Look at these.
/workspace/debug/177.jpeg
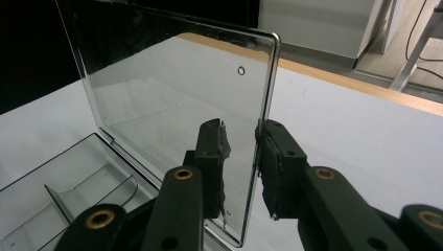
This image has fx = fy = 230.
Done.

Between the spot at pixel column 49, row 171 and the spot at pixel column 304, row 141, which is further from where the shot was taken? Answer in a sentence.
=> It would be the spot at pixel column 304, row 141.
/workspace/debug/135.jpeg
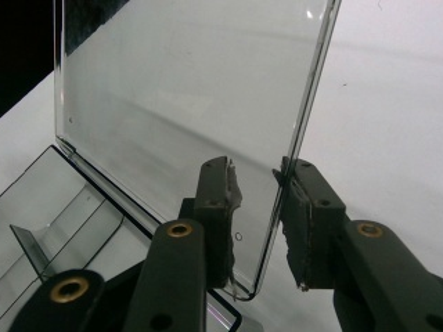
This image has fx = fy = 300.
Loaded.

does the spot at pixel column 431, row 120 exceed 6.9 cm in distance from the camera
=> yes
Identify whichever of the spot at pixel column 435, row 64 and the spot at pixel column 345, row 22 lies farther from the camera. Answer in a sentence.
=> That's the spot at pixel column 345, row 22.
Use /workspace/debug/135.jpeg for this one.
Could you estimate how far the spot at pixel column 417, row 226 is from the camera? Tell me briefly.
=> Estimated at 13.8 cm.
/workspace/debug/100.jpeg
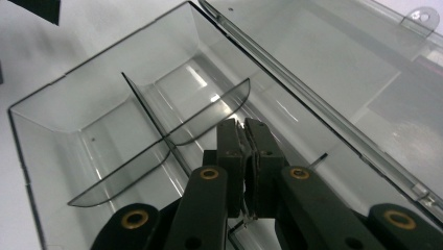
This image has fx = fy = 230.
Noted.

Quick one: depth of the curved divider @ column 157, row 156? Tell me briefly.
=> Depth: 13.9 cm.
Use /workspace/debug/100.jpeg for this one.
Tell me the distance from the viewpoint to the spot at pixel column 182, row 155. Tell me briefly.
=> Around 14.3 cm.
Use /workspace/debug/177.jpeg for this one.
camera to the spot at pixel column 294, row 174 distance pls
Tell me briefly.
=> 7.4 cm.
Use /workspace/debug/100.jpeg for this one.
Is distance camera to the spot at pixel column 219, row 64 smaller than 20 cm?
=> yes
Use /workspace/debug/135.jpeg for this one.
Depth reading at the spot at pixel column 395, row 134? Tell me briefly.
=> 16.7 cm.
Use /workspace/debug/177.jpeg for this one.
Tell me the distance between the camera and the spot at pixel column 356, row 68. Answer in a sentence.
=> It's roughly 150.5 cm from the lens.
